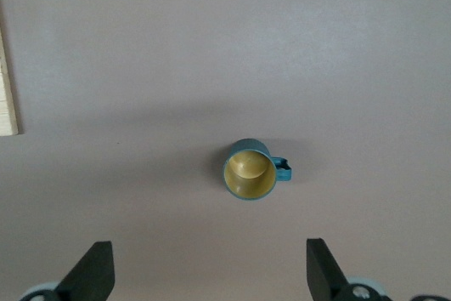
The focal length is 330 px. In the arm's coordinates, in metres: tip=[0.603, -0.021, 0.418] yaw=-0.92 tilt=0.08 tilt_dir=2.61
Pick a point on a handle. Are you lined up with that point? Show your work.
Handle: at (282, 169)
Spot straight below the gripper: (241, 123)
Gap right in the picture ≈ 0.068 m
Gap up in the picture ≈ -0.069 m
Picture right, in the arm's axes = (cos(yaw), sin(yaw)) = (cos(-0.92), sin(-0.92)) = (0.606, -0.796)
Picture up, in the arm's axes = (-sin(yaw), cos(yaw)) = (0.796, 0.606)
Move = gap right · picture right + gap up · picture up = 0.068 · (0.606, -0.796) + (-0.069) · (0.796, 0.606) = (-0.014, -0.096) m
Target = tip + move = (0.603, -0.021) + (-0.014, -0.096) = (0.589, -0.117) m
Length of the move = √((-0.014)² + (-0.096)²) = 0.097 m
Lined up (within 0.02 m)? 0.097 ≥ 0.02, so no
